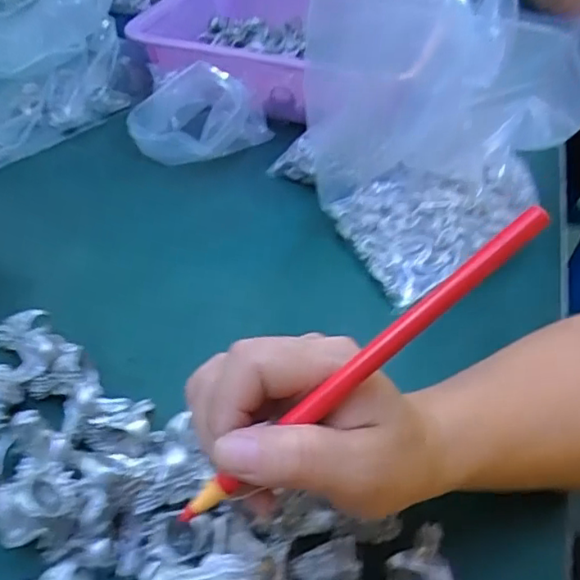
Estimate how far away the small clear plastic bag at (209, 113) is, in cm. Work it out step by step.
Edges: (139, 150), (249, 92)
True size across the line of sight ≈ 11.7 cm
Apparent size = √((249 − 139)² + (150 − 92)²) = 124 px
Focal length ≈ 580 px
Distance from the camera = focal length × true size ÷ apparent size = 580 × 11.7 ÷ 124 = 54.7 cm
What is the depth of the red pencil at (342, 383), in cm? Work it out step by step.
Edges: (182, 520), (545, 209)
True size across the line of sight ≈ 17.3 cm
Apparent size = √((545 − 182)² + (520 − 209)²) = 478 px
Distance from the camera = focal length × true size ÷ apparent size = 580 × 17.3 ÷ 478 = 21.0 cm
